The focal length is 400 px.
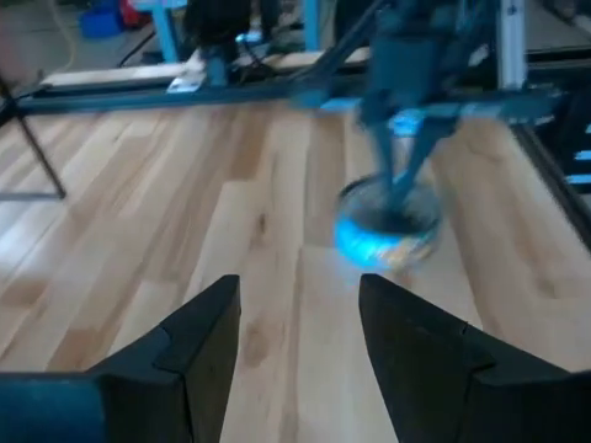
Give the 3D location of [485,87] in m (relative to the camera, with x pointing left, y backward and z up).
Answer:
(-0.254, -0.550, 0.179)

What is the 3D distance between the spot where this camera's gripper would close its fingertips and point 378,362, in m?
0.027

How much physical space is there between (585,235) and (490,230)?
7.0cm

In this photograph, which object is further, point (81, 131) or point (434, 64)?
point (81, 131)

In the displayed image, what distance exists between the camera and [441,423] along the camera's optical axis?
0.226 feet

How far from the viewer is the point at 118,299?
31.8cm

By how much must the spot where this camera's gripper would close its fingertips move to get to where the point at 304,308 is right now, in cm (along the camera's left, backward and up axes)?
(-0.4, -19.0, -4.5)

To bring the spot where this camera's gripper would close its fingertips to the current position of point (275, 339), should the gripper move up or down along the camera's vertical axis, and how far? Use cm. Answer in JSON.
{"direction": "down", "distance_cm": 6.4}

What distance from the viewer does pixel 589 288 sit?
0.295 metres

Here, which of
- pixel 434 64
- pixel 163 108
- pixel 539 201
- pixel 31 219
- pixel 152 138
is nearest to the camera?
pixel 434 64

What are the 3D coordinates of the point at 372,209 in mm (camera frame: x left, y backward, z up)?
(-63, -335, 10)

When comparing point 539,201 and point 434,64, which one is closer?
point 434,64

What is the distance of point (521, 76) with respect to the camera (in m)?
0.484

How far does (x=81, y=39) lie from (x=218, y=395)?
4.885 m

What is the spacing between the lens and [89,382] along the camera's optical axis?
3.3cm

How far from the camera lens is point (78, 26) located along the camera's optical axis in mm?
4242

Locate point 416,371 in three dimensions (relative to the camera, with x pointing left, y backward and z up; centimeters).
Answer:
(-2.3, -7.6, -2.8)

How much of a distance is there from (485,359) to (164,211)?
37.9cm

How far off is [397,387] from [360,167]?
362 mm

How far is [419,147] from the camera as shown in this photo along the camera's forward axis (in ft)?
1.005

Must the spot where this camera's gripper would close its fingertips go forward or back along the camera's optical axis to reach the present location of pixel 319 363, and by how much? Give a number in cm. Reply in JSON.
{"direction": "forward", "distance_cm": 15.6}

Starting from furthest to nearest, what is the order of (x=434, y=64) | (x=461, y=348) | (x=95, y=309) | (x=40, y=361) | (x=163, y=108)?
1. (x=163, y=108)
2. (x=95, y=309)
3. (x=40, y=361)
4. (x=434, y=64)
5. (x=461, y=348)

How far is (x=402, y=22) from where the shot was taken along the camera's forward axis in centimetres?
27.6

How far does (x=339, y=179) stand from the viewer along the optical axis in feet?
1.375

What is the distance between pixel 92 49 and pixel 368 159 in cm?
417.3

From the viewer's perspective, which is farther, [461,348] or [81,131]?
[81,131]

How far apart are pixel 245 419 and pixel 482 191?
0.293 m
